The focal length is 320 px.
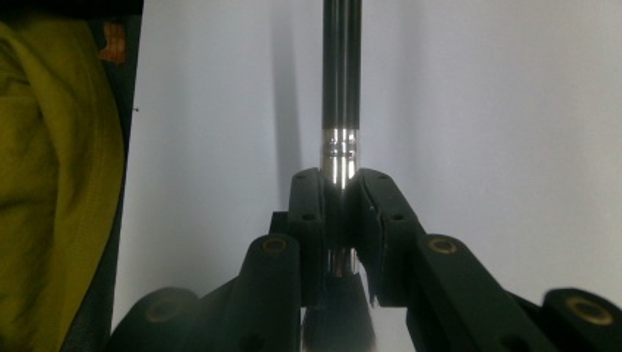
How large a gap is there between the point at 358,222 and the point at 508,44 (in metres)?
0.166

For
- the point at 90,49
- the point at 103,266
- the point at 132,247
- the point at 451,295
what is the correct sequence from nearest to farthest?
1. the point at 451,295
2. the point at 132,247
3. the point at 103,266
4. the point at 90,49

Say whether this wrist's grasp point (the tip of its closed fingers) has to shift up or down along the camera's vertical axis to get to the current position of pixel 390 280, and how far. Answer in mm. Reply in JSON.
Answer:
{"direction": "down", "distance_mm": 18}

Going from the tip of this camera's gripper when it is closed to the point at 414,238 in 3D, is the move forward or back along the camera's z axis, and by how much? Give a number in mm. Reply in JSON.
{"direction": "back", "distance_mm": 41}

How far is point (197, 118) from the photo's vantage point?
175mm

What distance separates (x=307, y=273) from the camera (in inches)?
2.85

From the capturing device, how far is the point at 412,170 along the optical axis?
17.2cm

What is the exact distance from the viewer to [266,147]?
0.568ft

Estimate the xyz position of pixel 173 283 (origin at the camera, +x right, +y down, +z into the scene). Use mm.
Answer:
(-69, 55, 161)

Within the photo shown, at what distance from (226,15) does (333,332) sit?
179mm

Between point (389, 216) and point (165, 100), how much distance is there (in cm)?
15.2

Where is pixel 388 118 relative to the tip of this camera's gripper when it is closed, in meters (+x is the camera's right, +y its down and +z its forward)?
(0.034, -0.038, 0.064)

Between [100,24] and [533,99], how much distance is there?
359 mm

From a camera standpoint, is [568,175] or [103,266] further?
[103,266]

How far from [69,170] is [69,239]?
0.159 ft

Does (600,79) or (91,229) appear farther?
(91,229)

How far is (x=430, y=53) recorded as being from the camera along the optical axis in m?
0.183

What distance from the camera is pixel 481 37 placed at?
185 millimetres

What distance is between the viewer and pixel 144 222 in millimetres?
166

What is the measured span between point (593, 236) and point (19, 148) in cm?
35.0

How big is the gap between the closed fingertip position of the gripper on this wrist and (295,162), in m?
0.063

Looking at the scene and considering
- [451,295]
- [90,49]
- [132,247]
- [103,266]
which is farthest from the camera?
[90,49]

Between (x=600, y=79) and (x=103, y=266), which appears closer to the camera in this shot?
(x=600, y=79)

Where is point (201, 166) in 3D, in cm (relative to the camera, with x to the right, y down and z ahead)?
(-5.8, -0.5, 17.1)

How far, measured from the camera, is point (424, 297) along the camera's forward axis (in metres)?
0.064

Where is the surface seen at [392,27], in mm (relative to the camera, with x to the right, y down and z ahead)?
(48, -87, 186)

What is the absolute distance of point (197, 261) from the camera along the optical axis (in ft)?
0.534
